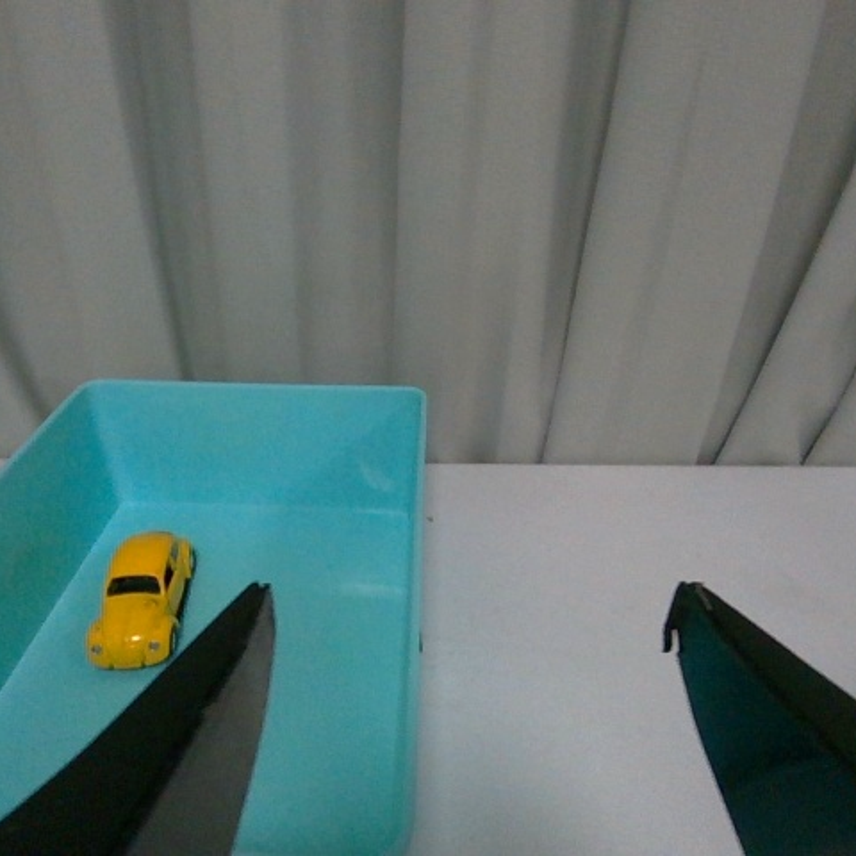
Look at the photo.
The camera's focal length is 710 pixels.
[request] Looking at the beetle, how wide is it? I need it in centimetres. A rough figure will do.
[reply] 4 centimetres.
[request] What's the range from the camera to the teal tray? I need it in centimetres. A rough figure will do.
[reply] 49 centimetres.
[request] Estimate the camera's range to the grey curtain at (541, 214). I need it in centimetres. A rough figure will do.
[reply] 47 centimetres.
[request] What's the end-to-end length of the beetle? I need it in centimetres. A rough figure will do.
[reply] 9 centimetres.
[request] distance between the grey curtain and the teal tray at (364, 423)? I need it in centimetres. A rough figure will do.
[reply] 18 centimetres.
